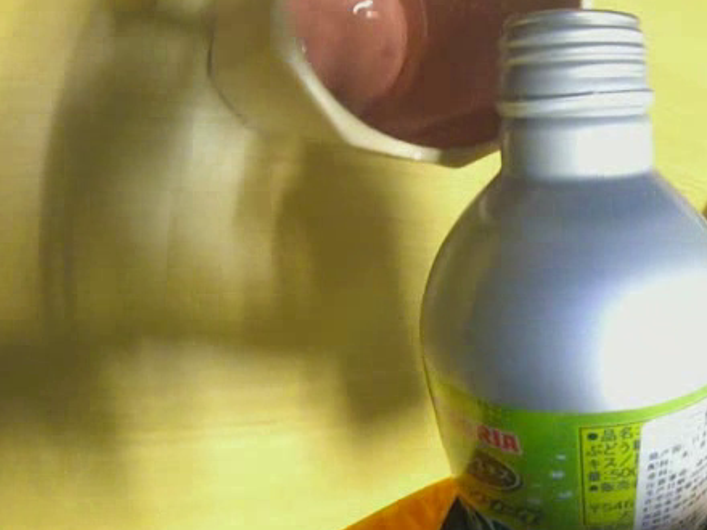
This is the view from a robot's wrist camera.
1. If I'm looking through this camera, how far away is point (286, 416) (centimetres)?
27.0 cm
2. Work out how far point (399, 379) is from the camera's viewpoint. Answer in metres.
0.288 m
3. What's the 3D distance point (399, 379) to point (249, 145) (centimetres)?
16.1 cm
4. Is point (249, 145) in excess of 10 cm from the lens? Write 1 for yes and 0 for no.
1
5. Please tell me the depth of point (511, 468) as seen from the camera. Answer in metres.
0.084 m
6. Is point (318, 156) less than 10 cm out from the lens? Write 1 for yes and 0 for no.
0
